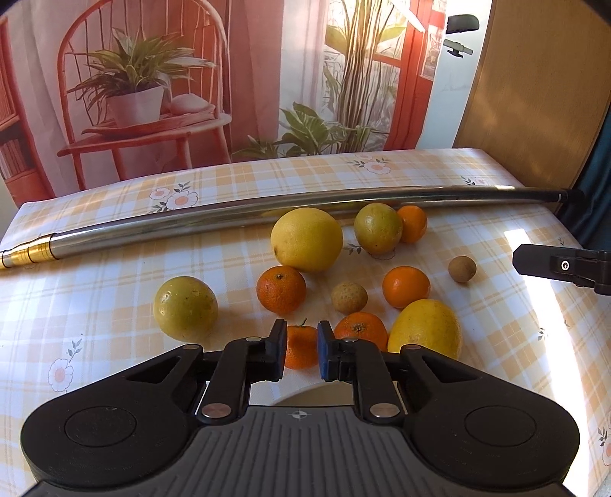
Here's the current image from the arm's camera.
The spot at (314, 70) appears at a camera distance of 54 cm.
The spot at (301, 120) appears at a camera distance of 64 cm.
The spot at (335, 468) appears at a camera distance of 4 cm.
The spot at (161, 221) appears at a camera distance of 25 cm.
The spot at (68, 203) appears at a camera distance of 31 cm.
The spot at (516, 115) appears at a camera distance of 42 cm.
